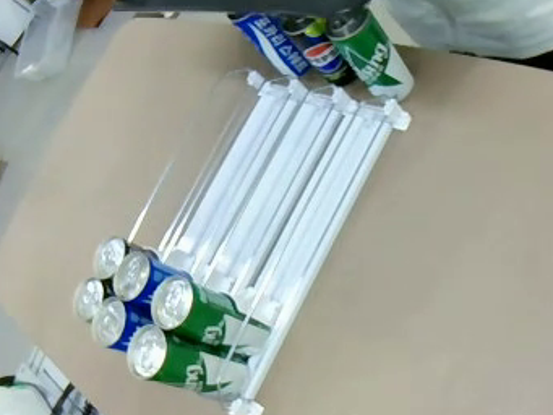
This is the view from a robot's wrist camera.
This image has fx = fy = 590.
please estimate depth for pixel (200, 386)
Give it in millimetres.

572 mm.

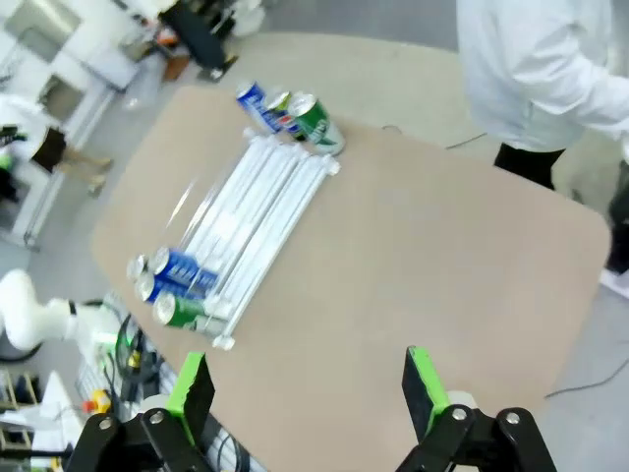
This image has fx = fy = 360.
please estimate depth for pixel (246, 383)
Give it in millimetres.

579 mm.

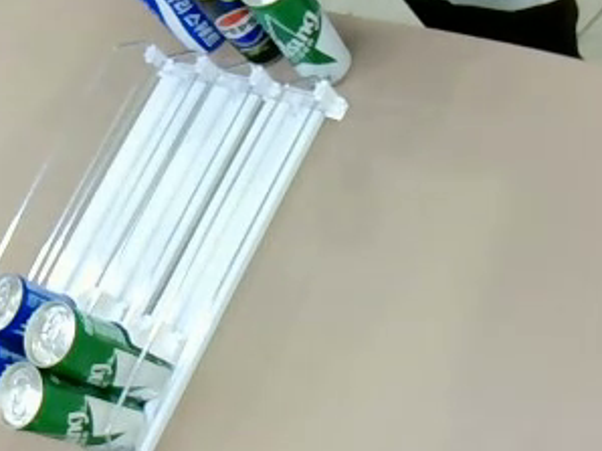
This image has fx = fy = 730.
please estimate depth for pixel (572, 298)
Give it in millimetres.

517 mm.

